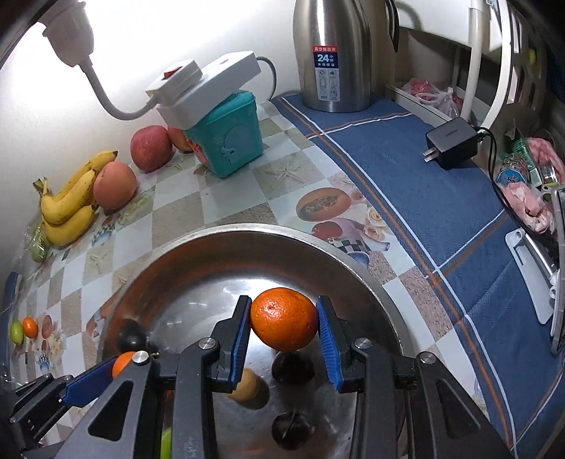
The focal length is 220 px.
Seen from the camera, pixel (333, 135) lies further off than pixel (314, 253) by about one hundred twenty-nine millimetres.
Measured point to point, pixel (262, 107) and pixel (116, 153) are two hundred seventy-one millimetres apart.
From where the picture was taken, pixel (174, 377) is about fifty-nine millimetres away.
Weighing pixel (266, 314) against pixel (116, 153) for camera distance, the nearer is pixel (266, 314).
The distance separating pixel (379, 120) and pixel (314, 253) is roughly two hundred seventy millimetres.
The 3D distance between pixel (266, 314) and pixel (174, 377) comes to fifty-two millimetres.
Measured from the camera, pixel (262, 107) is three hundred sixty-five millimetres away.
